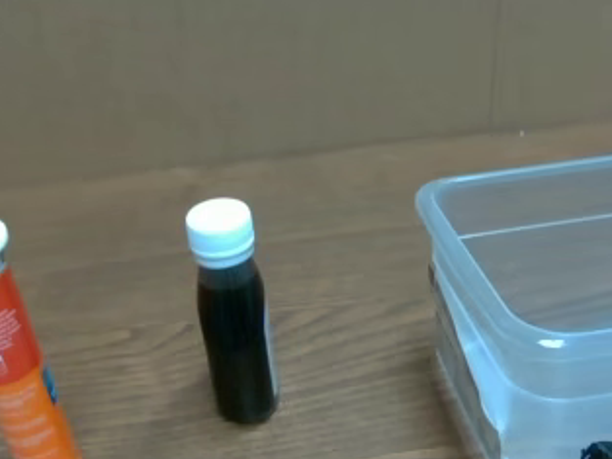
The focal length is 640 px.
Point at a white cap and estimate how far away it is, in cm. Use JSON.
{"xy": [221, 233], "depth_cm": 27.2}
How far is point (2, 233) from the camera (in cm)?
24.0
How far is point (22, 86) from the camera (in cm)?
57.9
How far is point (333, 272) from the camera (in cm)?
43.3
